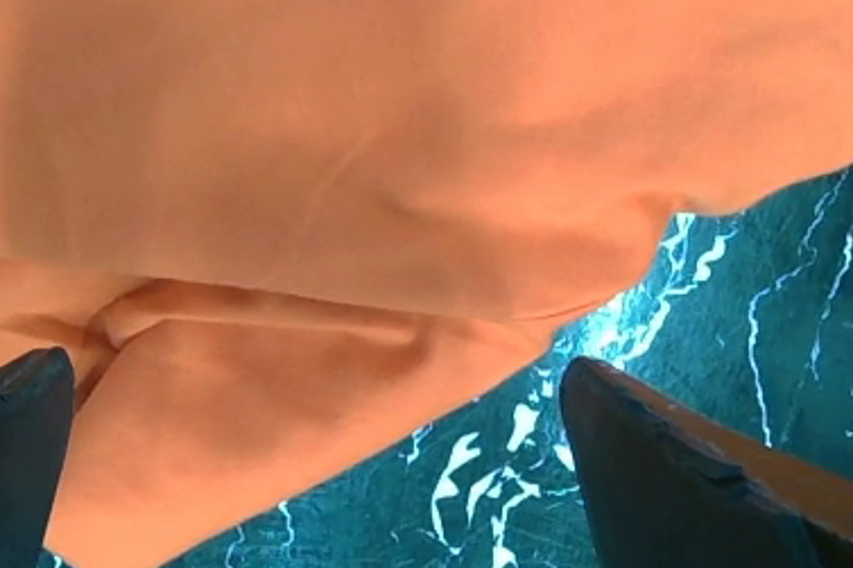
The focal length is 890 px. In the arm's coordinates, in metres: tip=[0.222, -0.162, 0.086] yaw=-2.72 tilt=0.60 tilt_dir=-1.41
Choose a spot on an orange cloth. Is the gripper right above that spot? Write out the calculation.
Orange cloth: pixel (329, 55)
Going straight down, the gripper lands at: (290, 311)
Error right in the image ≈ 0.007 m
Error up in the image ≈ 0.052 m
Image right, in the arm's axes = (cos(yaw), sin(yaw)) = (cos(-2.72), sin(-2.72)) = (-0.912, -0.409)
Image up, in the arm's axes = (-sin(yaw), cos(yaw)) = (0.409, -0.912)
Move = error right × image right + error up × image up = 0.007 × (-0.912, -0.409) + 0.052 × (0.409, -0.912) = (0.015, -0.050) m
Goal = tip + move = (0.222, -0.162) + (0.015, -0.050) = (0.237, -0.212) m
Length of the move = √(0.015² + (-0.050)²) = 0.052 m
Lined up (within 0.02 m)? 0.052 ≥ 0.02, so no
